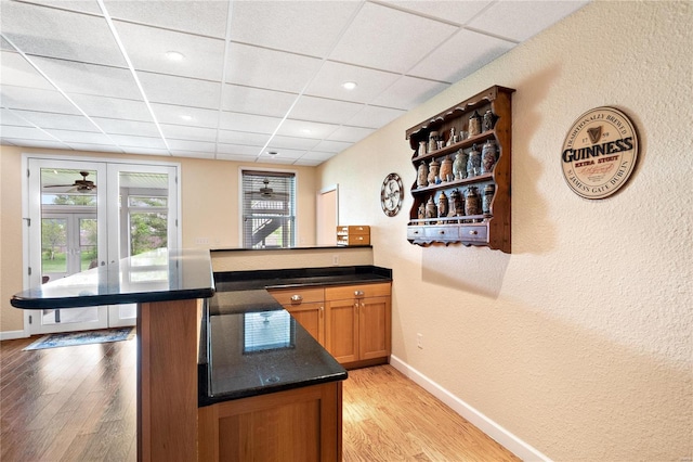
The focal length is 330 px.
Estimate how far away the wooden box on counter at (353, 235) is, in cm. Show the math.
Endpoints: (336, 235), (370, 235)
Actual size: about 38.7 cm
Apparent size = 370 - 336 = 34 px
Depth = focal length * actual size / apparent size = 330 * 38.7 / 34 = 375.6 cm
